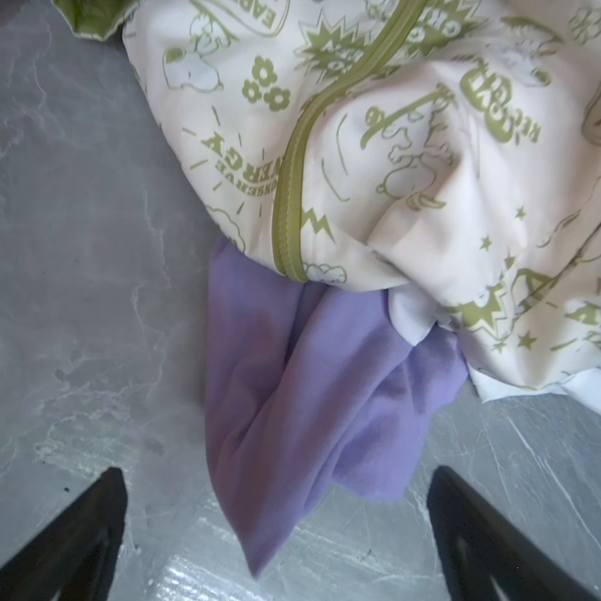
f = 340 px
distance, fingertips to the cloth at (306, 389) (centimetres)	7
